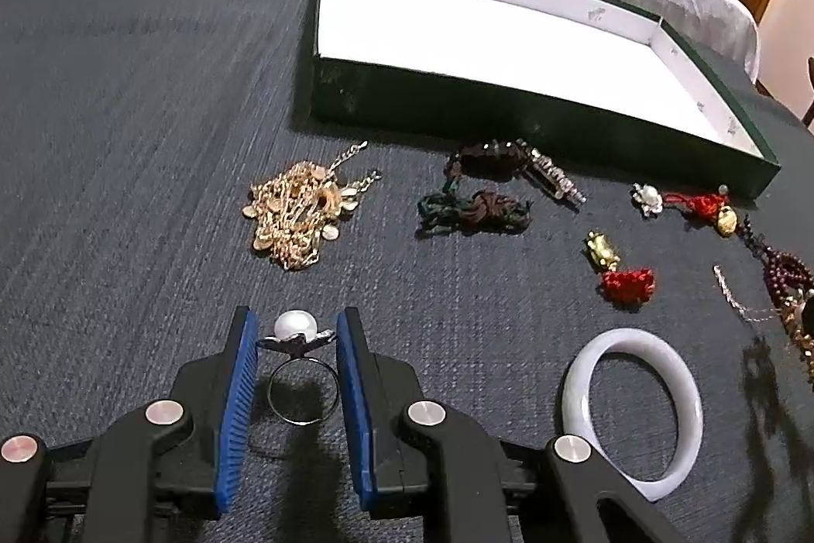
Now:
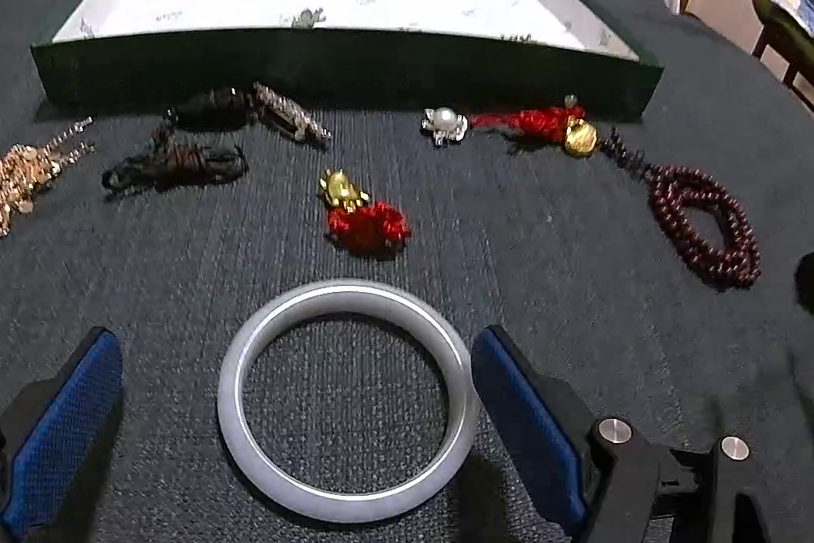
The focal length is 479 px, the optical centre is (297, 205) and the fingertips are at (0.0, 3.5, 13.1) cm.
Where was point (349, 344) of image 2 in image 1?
[623, 377]
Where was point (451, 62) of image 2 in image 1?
[649, 144]
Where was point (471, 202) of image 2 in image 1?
[670, 268]
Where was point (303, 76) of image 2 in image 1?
[544, 136]
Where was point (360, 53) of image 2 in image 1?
[588, 126]
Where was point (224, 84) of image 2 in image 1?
[497, 136]
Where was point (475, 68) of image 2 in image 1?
[663, 152]
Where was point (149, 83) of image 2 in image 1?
[418, 116]
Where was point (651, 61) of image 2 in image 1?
[772, 160]
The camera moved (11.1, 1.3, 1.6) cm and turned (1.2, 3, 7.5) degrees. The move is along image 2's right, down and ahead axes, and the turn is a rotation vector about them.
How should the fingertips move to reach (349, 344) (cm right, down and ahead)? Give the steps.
Same point in image 1: (623, 377)
Lens distortion: too large to triangulate
Depth by eye ≈ 13.3 cm
Right of the camera ≈ 1.5 cm
Down from the camera ≈ 4.0 cm
From the fingertips = (right, down, depth) − fingertips = (1.5, 4.0, 13.3) − (0.0, 3.5, 13.1) = (1.5, 0.5, 0.2) cm
Would the fingertips close on that exact spot? yes
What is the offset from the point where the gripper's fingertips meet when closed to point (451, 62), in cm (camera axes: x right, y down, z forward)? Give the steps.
Same point in image 1: (649, 144)
Lens distortion: too large to triangulate
Depth by eye ≈ 20.2 cm
Right of the camera ≈ 6.9 cm
Down from the camera ≈ -6.5 cm
From the fingertips = (right, down, depth) − fingertips = (6.9, -6.5, 20.2) − (0.0, 3.5, 13.1) = (6.9, -10.0, 7.1) cm
Would the fingertips close on that exact spot? no
